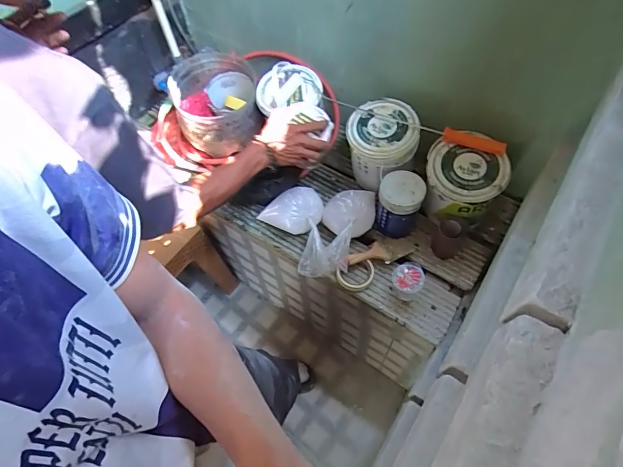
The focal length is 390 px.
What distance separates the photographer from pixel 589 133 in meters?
0.526

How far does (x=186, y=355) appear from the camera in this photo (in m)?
0.357

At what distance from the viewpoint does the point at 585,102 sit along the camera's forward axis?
917 mm

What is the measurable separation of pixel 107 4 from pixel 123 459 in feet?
3.581

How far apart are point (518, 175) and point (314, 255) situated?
0.534 m

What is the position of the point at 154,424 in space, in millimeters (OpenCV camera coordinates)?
(-140, 170, 347)

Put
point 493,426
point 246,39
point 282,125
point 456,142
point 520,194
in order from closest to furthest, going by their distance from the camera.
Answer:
point 493,426
point 282,125
point 456,142
point 520,194
point 246,39

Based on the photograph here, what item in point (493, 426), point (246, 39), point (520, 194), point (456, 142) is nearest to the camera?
point (493, 426)

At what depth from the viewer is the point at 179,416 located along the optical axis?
37.3cm

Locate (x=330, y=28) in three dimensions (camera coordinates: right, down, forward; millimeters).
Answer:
(50, -539, 1026)

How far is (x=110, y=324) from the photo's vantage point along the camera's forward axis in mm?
314

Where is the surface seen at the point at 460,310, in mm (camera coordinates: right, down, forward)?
(358, 186, 942)

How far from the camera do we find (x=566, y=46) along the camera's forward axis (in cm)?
81.9

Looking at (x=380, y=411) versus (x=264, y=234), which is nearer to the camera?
(x=264, y=234)

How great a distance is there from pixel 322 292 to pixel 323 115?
497 mm

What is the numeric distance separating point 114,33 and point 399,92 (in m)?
0.835

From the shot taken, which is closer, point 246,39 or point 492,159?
point 492,159

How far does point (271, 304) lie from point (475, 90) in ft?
3.309

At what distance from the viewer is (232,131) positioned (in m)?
1.068

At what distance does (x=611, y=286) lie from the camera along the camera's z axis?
371mm

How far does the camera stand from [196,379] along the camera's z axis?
1.140ft

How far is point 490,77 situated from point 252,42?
2.279ft
